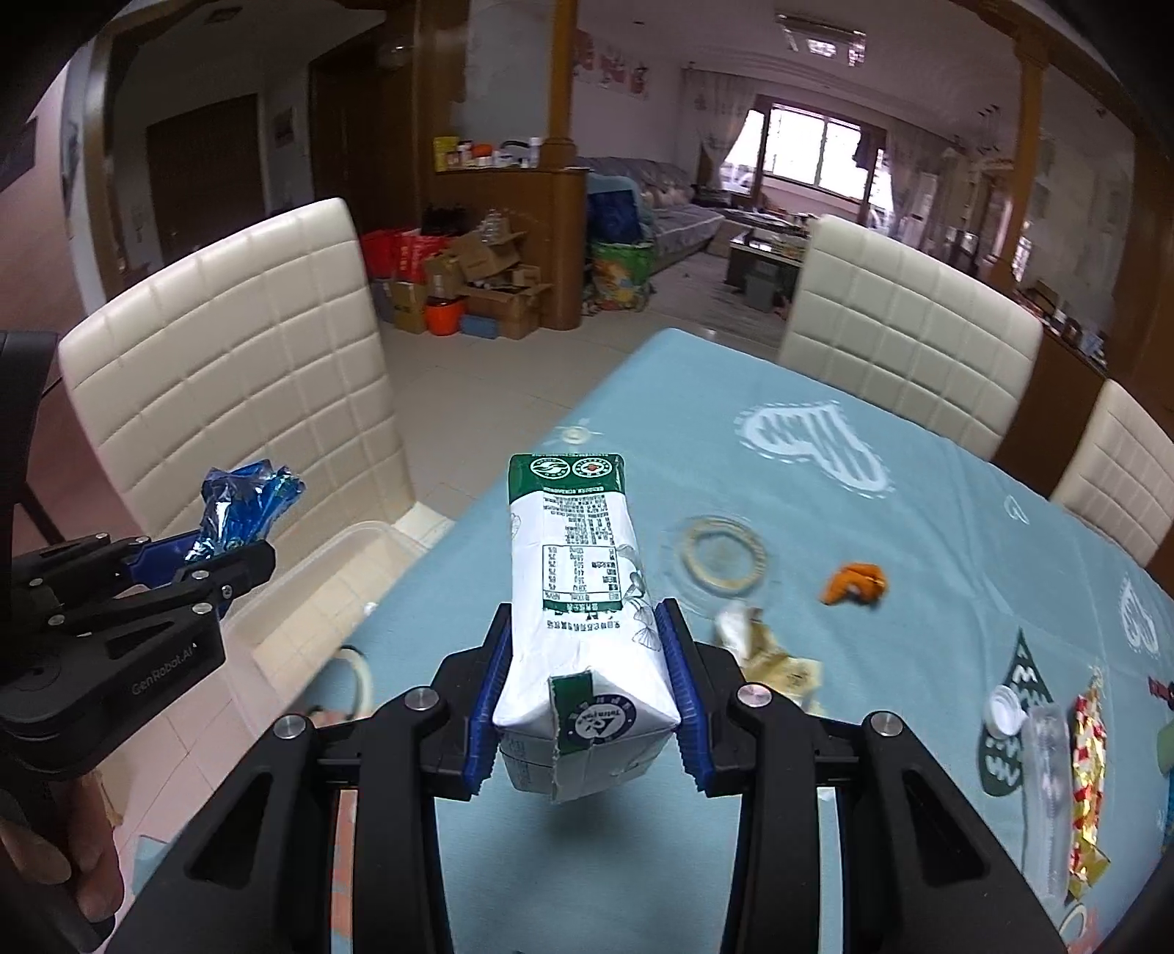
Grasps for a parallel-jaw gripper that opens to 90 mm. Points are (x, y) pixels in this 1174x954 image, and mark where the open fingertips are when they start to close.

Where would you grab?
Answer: [[842, 557], [858, 611]]

